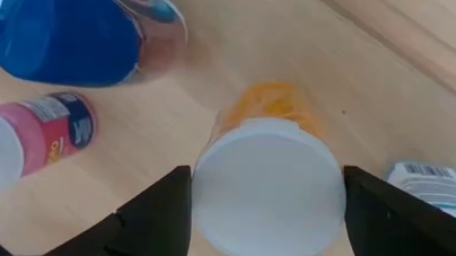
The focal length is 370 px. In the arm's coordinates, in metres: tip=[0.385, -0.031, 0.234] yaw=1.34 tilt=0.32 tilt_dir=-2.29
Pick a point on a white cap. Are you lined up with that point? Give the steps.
White cap: at (268, 183)
Where the gripper would land: (270, 180)
Offset right in the picture ~ 0.000 m
Offset up in the picture ~ 0.000 m
Picture right, in the arm's axes = (cos(yaw), sin(yaw)) = (cos(1.34), sin(1.34)) = (0.229, 0.973)
Picture up, in the arm's axes = (-sin(yaw), cos(yaw)) = (-0.973, 0.229)
Move = offset right * picture right + offset up * picture up = 0.000 * (0.229, 0.973) + 0.000 * (-0.973, 0.229) = (0.000, 0.000) m
Goal = tip + move = (0.385, -0.031) + (0.000, 0.000) = (0.385, -0.031) m
Length of the move = sqrt(0.000**2 + 0.000**2) = 0.000 m
Lined up (within 0.02 m)? 0.000 < 0.02, so yes
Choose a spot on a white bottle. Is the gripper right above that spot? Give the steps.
White bottle: at (426, 181)
Where the gripper would land: (270, 180)
Offset right in the picture ~ 0.056 m
Offset up in the picture ~ -0.020 m
Picture right, in the arm's axes = (cos(yaw), sin(yaw)) = (cos(1.34), sin(1.34)) = (0.229, 0.973)
Picture up, in the arm's axes = (-sin(yaw), cos(yaw)) = (-0.973, 0.229)
Move = offset right * picture right + offset up * picture up = 0.056 * (0.229, 0.973) + (-0.020) * (-0.973, 0.229) = (0.032, 0.050) m
Goal = tip + move = (0.385, -0.031) + (0.032, 0.050) = (0.417, 0.019) m
Length of the move = sqrt(0.032**2 + 0.050**2) = 0.059 m
Lined up (within 0.02 m)? 0.059 >= 0.02, so no
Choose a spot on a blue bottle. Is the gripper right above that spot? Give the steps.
Blue bottle: at (72, 25)
Where the gripper would land: (270, 180)
Offset right in the picture ~ -0.066 m
Offset up in the picture ~ 0.045 m
Picture right, in the arm's axes = (cos(yaw), sin(yaw)) = (cos(1.34), sin(1.34)) = (0.229, 0.973)
Picture up, in the arm's axes = (-sin(yaw), cos(yaw)) = (-0.973, 0.229)
Move = offset right * picture right + offset up * picture up = -0.066 * (0.229, 0.973) + 0.045 * (-0.973, 0.229) = (-0.059, -0.054) m
Goal = tip + move = (0.385, -0.031) + (-0.059, -0.054) = (0.326, -0.085) m
Length of the move = sqrt((-0.059)**2 + (-0.054)**2) = 0.080 m
Lined up (within 0.02 m)? 0.080 >= 0.02, so no
